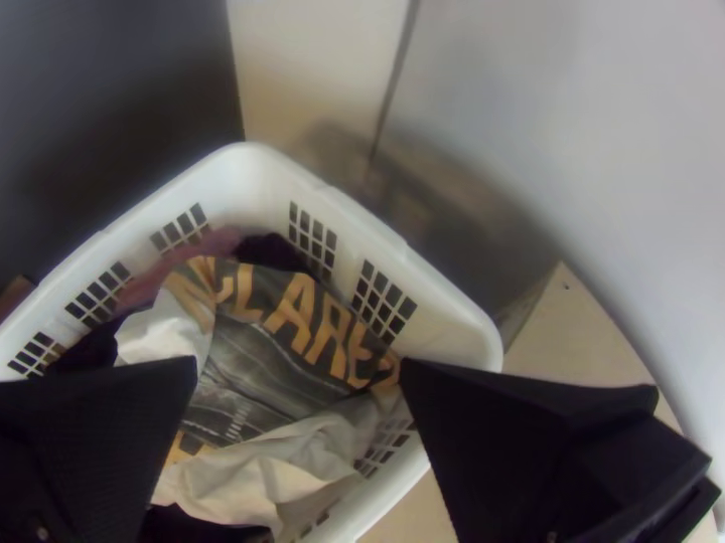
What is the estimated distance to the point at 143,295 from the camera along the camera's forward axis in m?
0.385

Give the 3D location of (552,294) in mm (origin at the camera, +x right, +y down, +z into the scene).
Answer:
(226, 25, 366)

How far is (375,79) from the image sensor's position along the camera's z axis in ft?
1.934

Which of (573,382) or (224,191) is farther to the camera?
(224,191)

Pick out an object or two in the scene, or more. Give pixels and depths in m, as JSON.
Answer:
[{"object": "dark grey t-shirt", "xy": [265, 357], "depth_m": 0.344}]

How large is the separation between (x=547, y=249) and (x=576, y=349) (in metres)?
0.239

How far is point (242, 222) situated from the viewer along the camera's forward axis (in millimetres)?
466

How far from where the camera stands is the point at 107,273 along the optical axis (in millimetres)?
342

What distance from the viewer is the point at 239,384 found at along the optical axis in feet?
1.049

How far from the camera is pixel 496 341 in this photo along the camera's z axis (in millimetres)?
308

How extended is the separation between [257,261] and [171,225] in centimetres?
12.6

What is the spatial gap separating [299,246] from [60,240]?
0.820m

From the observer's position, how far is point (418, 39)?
1.526ft

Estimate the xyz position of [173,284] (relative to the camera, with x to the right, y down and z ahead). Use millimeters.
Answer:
(-201, 13, 334)

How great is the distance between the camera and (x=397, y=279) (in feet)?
1.186

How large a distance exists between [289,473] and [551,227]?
19.93 inches

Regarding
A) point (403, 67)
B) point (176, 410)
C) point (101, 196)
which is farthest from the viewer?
point (101, 196)

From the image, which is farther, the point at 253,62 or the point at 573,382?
the point at 253,62
